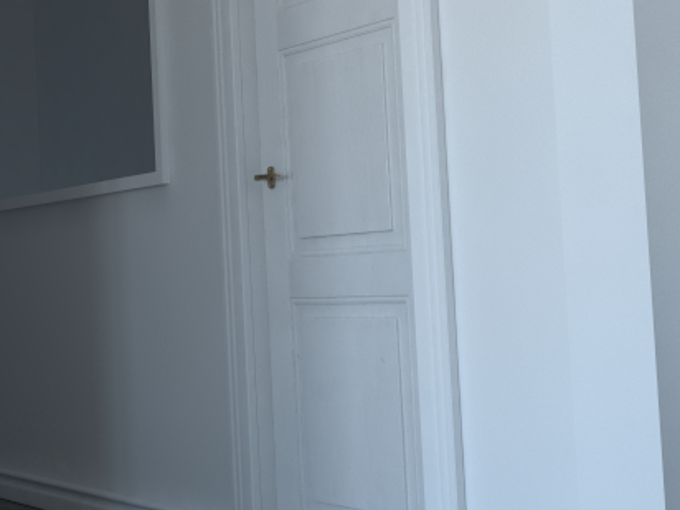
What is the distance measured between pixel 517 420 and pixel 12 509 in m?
2.80

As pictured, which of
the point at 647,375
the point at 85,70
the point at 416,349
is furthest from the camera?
the point at 85,70

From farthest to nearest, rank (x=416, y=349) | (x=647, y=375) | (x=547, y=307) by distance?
(x=416, y=349) > (x=547, y=307) > (x=647, y=375)

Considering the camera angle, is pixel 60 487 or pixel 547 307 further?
pixel 60 487

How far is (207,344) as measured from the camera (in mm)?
4477

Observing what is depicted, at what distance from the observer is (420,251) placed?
140 inches

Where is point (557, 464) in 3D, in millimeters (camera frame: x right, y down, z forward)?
(474, 458, 3245)

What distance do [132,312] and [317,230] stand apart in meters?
1.07

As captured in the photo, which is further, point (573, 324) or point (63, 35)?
point (63, 35)

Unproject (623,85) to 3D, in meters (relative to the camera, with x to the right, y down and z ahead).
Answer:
(0.53, -0.32, 2.77)

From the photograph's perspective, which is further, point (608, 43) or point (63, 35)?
point (63, 35)

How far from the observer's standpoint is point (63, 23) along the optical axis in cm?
522

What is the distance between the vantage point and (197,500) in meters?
4.56

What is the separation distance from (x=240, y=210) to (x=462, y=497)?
3.87ft

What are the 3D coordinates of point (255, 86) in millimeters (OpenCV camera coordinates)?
(-253, -500, 4287)

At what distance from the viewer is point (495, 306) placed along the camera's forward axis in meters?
3.39

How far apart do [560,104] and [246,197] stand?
154cm

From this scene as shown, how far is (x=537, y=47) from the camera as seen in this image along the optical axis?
10.6 feet

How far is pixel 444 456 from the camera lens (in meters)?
3.52

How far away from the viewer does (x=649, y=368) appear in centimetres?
275

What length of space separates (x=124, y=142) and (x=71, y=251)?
24.0 inches

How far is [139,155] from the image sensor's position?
15.6 feet

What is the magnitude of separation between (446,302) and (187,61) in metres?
1.46
